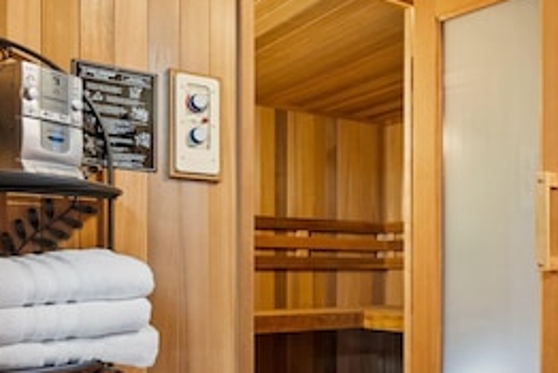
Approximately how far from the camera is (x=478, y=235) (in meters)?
2.28

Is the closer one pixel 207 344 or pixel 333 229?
pixel 207 344

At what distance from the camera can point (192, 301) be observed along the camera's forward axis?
2.03 m

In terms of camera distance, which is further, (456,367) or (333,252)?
(333,252)

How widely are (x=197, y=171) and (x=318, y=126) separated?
2688 millimetres

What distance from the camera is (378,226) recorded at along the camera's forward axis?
4.71 metres

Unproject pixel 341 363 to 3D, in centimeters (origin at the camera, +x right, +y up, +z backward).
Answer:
(39, -111, -439)

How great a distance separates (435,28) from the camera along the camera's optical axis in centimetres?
247

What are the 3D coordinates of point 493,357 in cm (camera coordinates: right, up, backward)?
(69, -55, -217)

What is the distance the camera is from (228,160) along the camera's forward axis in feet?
6.97

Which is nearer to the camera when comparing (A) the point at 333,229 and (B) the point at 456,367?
(B) the point at 456,367

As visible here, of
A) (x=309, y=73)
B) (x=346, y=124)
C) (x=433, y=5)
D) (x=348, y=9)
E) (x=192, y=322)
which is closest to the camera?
(x=192, y=322)

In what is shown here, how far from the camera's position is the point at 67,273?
160 centimetres

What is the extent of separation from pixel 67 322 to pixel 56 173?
1.07ft

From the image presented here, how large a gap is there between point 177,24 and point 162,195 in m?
0.47

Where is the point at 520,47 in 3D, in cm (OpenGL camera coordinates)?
(76, 44, -219)

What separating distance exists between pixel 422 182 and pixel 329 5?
97 cm

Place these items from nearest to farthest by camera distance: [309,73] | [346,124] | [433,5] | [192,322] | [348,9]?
[192,322] → [433,5] → [348,9] → [309,73] → [346,124]

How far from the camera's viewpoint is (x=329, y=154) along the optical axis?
4694 millimetres

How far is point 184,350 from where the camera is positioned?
2.00 m

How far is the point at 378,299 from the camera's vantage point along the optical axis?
4696 millimetres

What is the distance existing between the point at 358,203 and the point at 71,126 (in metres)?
3.19

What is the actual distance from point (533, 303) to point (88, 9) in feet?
4.82
